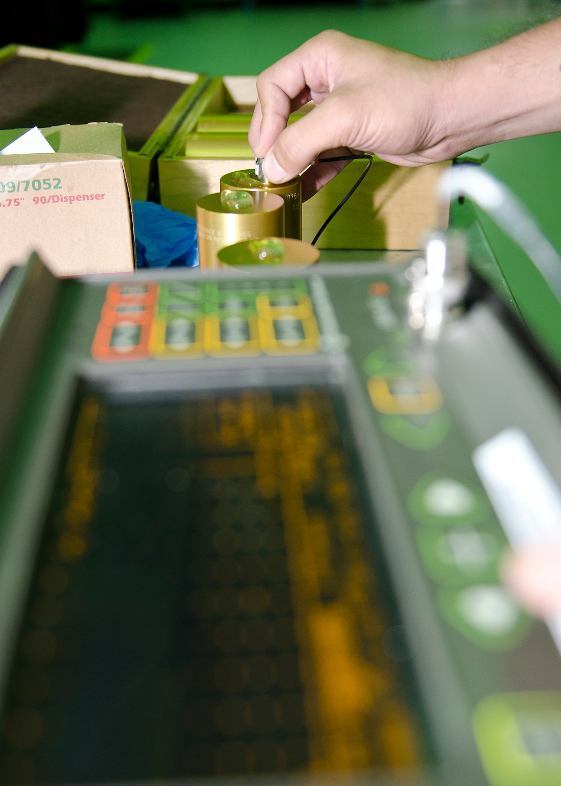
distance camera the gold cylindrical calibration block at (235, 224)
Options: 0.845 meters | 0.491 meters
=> 0.845 meters
